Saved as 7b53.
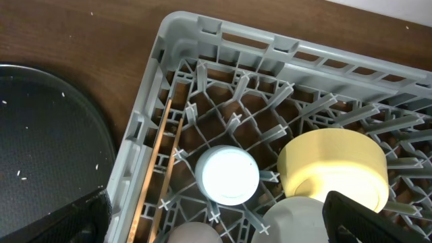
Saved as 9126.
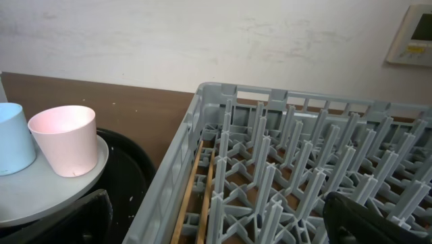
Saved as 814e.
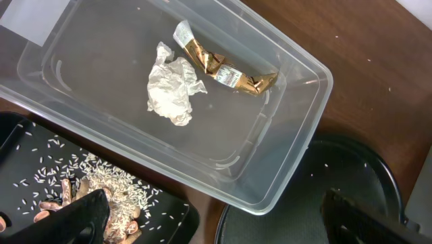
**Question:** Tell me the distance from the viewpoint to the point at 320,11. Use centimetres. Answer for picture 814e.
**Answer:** 36.3 centimeters

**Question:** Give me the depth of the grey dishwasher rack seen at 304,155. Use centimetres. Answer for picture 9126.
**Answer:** 29.0 centimeters

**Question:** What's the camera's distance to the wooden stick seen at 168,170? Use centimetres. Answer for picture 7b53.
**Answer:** 29.6 centimeters

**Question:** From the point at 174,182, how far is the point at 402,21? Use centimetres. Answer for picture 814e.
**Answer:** 50.1 centimeters

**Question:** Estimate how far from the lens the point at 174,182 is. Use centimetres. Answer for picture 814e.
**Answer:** 32.2 centimeters

